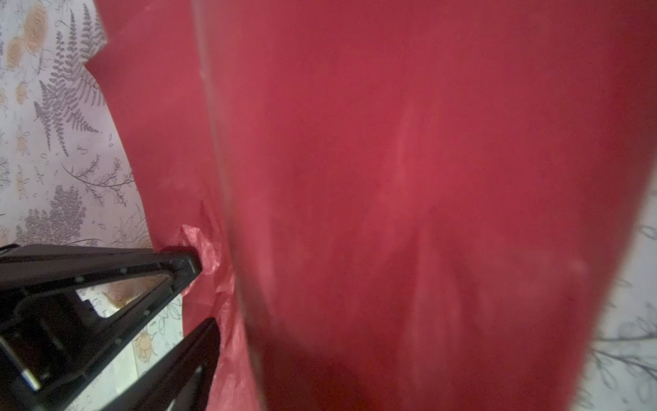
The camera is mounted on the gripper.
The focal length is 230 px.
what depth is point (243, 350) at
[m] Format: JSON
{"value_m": 0.131}
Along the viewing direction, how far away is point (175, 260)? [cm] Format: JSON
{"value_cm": 12.6}
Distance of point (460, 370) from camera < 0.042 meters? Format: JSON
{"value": false}
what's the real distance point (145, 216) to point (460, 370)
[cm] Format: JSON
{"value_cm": 18.0}
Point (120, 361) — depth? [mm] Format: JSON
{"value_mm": 170}
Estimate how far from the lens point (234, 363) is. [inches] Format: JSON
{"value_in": 5.2}
